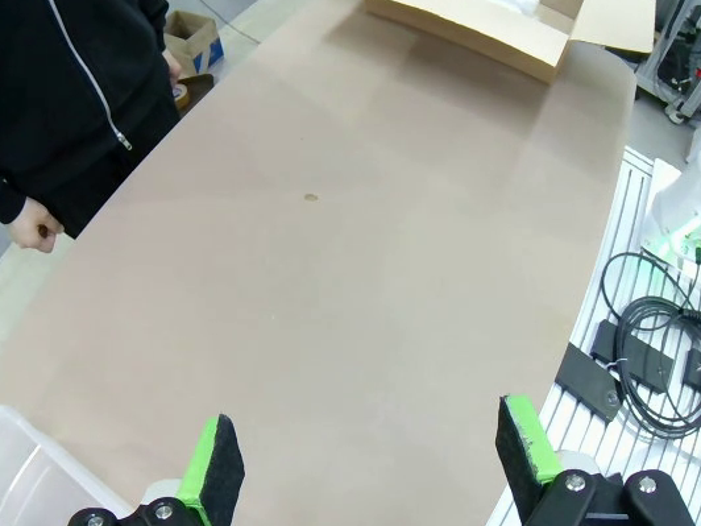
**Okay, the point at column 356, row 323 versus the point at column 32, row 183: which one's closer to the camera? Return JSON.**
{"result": "point at column 356, row 323"}

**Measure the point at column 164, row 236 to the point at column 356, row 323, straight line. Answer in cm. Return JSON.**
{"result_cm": 26.1}

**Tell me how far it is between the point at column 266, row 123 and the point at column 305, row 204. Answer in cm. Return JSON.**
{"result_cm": 15.0}

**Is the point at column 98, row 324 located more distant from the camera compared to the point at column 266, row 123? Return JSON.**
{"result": false}

